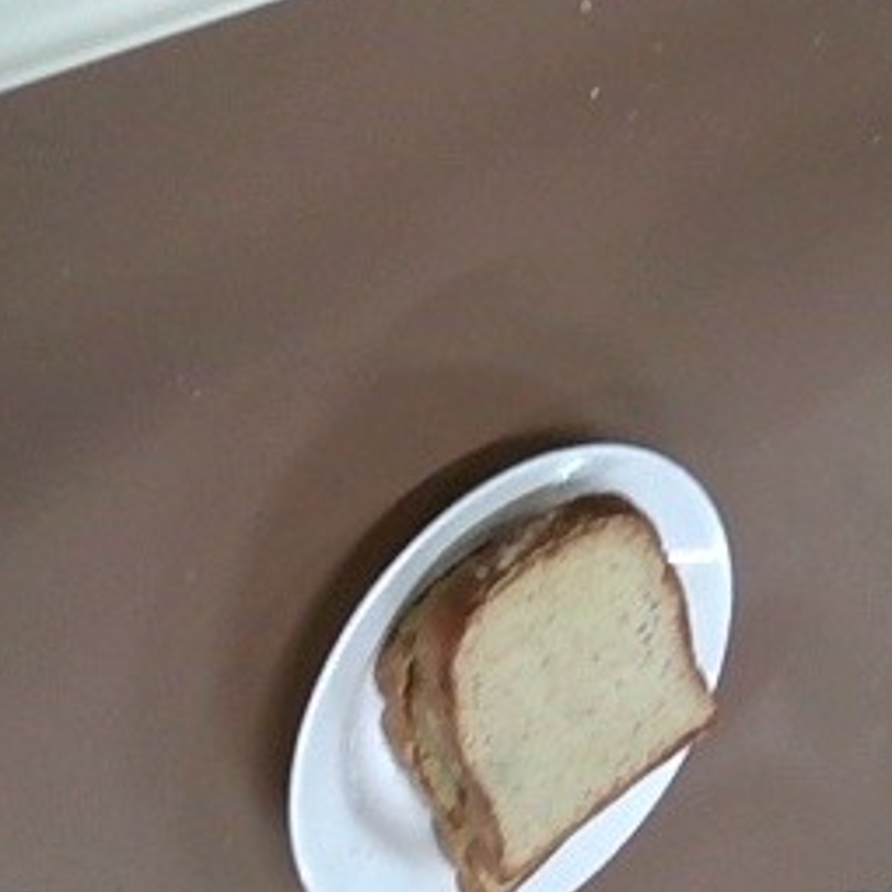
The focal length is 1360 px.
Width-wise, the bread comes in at 12.8 cm.
